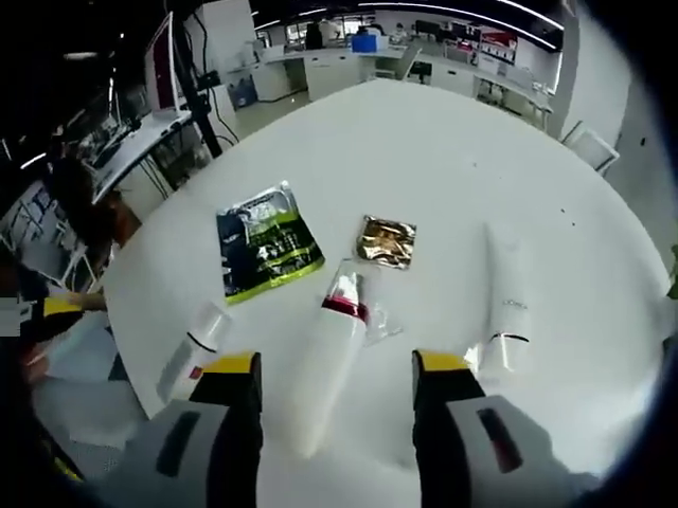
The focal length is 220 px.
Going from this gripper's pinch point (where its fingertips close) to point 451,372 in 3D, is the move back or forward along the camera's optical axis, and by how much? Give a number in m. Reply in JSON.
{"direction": "back", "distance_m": 0.050}

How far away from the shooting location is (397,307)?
0.660 feet

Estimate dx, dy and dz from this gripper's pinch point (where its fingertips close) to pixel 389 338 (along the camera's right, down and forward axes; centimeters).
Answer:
(3.6, 2.0, 5.8)

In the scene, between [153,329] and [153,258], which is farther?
[153,258]

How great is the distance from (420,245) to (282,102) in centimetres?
356.5

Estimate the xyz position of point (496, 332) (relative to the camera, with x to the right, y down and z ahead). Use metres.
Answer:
(0.143, 0.071, 0.153)

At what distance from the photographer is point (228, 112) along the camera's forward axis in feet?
4.881

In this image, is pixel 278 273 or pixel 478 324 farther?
pixel 278 273

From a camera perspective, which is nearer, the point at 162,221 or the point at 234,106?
the point at 162,221

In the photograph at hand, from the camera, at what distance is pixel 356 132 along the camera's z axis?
403 millimetres

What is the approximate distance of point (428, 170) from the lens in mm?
315

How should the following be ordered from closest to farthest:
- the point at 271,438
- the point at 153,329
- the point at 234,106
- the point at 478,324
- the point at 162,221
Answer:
the point at 271,438 → the point at 478,324 → the point at 153,329 → the point at 162,221 → the point at 234,106

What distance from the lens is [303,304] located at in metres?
0.213

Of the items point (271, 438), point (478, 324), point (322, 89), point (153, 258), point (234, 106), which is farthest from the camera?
point (234, 106)

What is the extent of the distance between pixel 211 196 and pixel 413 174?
338 millimetres

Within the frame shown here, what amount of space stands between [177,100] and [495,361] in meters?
0.610

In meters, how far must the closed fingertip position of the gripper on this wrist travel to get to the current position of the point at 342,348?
0.035

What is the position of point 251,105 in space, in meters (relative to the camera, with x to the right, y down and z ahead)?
(-1.441, -2.523, 2.965)

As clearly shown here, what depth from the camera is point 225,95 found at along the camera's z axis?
135.2 cm

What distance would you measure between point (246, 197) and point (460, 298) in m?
0.319

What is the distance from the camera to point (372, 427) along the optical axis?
14.2 cm

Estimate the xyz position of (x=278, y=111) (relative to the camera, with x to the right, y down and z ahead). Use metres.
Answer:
(-0.794, -1.932, 2.506)

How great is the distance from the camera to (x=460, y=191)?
284 mm

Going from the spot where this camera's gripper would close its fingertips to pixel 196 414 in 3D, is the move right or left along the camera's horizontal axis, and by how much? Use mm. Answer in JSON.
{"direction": "left", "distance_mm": 55}

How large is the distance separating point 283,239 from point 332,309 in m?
0.125

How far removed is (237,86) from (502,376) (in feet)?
14.032

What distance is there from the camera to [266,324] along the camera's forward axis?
204 mm
